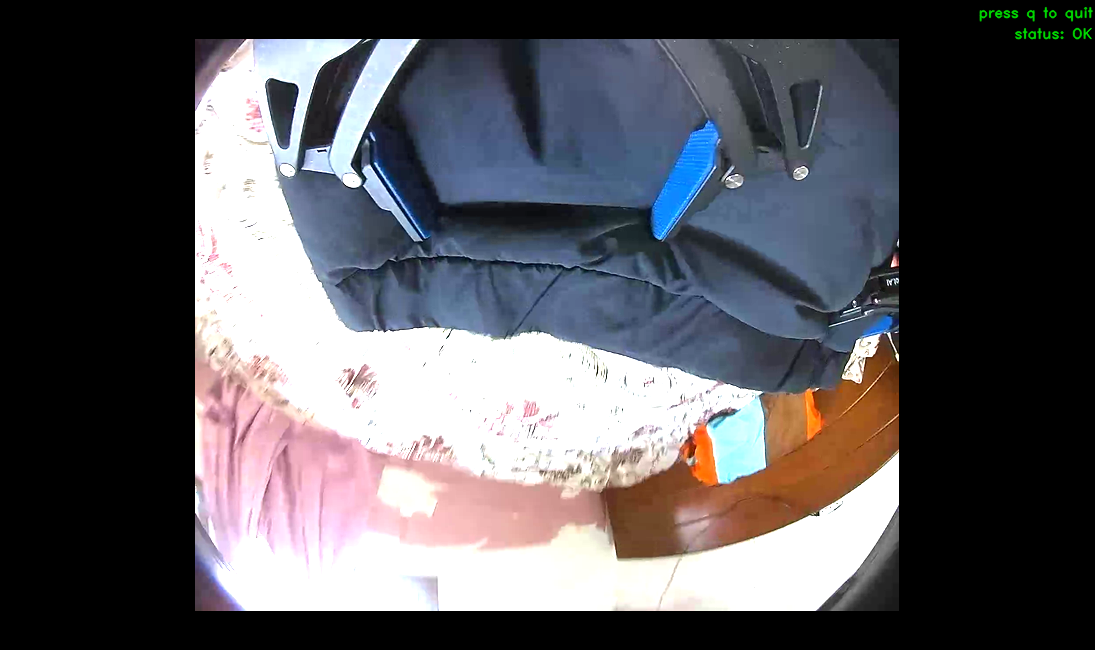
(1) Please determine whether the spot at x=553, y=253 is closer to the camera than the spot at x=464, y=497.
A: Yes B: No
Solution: A: Yes
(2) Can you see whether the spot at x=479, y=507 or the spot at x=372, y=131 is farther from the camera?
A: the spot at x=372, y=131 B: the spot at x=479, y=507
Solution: B: the spot at x=479, y=507
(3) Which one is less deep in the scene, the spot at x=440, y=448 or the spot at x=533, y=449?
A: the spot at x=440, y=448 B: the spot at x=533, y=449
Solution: A: the spot at x=440, y=448
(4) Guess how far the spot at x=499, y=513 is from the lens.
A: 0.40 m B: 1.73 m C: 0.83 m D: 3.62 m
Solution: C: 0.83 m
